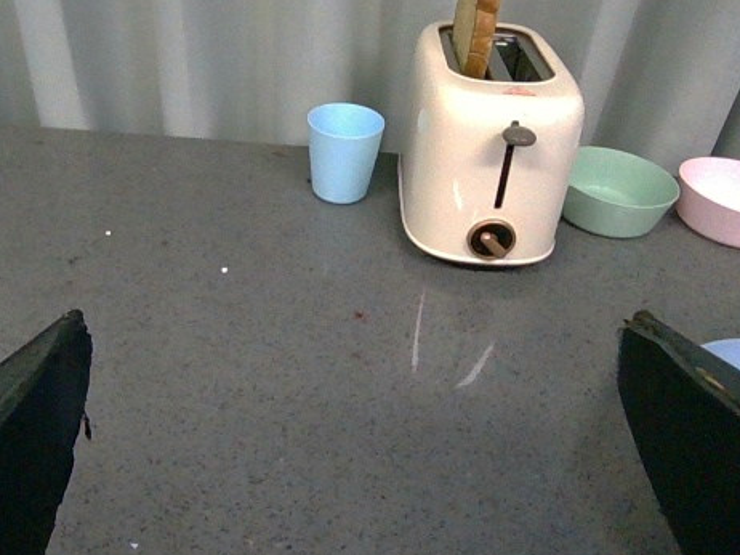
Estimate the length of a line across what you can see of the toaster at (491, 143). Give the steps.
Real size ≈ 13.3 cm
Edges: (411, 132), (574, 156)
Size in pixels = √((574 − 411)² + (156 − 132)²) = 165 px
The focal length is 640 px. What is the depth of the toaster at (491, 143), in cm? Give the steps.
Depth = focal length × real size ÷ size in pixels = 640 × 13.3 ÷ 165 = 51.6 cm
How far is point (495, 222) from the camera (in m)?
0.529
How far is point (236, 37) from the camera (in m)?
0.732
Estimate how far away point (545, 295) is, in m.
0.548
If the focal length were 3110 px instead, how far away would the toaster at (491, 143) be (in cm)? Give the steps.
Depth = focal length × real size ÷ size in pixels = 3110 × 13.3 ÷ 165 = 250.7 cm
